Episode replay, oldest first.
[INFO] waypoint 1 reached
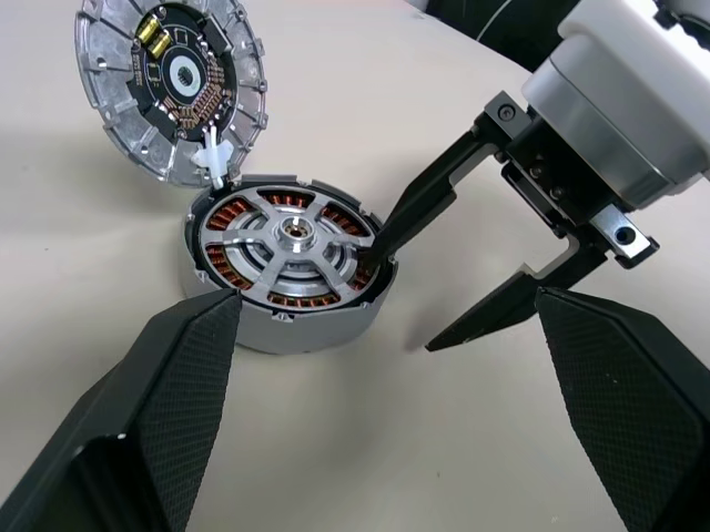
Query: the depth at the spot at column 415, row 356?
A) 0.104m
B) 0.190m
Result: B
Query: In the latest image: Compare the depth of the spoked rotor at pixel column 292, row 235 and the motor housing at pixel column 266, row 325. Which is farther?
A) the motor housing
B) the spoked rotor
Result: B
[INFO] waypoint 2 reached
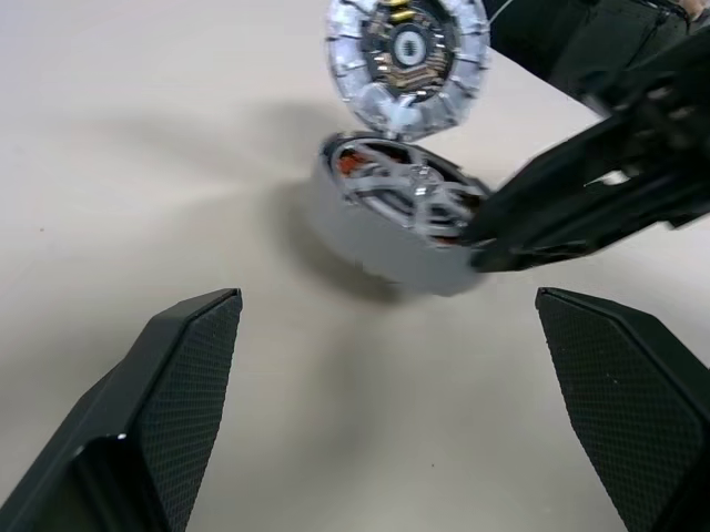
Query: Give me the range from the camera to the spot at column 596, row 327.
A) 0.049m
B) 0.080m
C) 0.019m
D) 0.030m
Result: B
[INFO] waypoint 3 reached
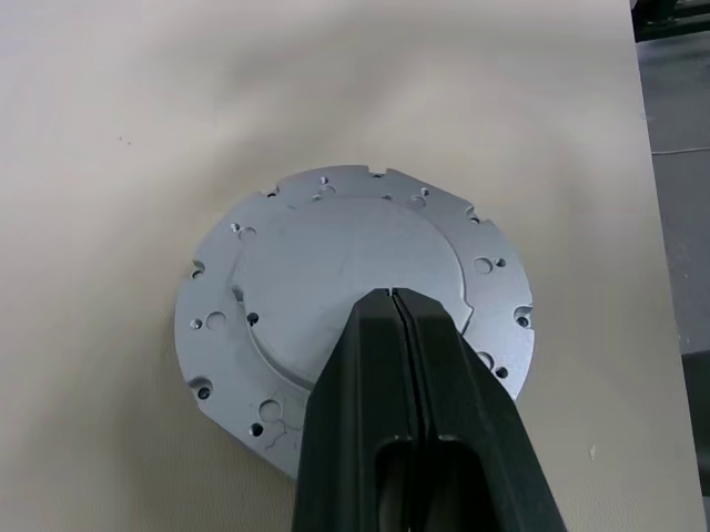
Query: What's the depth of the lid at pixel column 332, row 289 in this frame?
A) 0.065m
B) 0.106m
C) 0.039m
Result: B
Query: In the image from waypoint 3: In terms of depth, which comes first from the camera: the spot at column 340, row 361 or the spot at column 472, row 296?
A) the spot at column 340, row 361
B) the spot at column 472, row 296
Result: A
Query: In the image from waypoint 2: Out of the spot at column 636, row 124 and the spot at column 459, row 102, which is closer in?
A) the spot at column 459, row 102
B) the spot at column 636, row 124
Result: B
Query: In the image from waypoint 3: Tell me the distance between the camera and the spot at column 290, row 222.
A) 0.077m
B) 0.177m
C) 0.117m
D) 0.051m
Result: C
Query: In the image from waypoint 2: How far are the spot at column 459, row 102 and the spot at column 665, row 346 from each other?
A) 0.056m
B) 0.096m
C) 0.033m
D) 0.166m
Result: D
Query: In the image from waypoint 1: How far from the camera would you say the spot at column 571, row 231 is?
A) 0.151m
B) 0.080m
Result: A
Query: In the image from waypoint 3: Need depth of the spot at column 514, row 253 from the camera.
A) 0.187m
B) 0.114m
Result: B
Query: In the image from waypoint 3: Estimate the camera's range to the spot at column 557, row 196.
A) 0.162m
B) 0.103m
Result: A
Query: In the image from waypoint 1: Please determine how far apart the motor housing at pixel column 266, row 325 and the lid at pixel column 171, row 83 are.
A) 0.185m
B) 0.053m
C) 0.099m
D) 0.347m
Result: C
